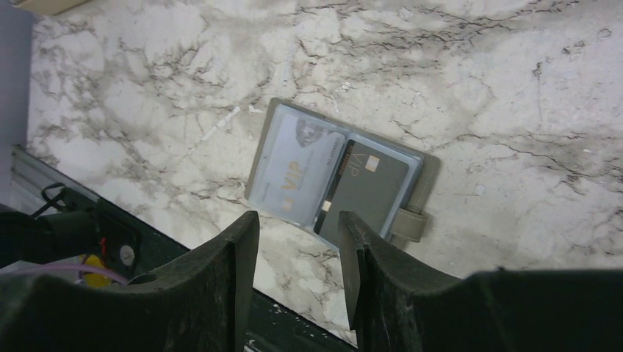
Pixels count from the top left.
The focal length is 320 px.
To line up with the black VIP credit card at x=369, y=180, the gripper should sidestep right.
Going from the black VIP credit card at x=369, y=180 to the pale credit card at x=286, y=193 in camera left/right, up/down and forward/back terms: 6.6 centimeters left, 1.2 centimeters down and 3.4 centimeters forward.
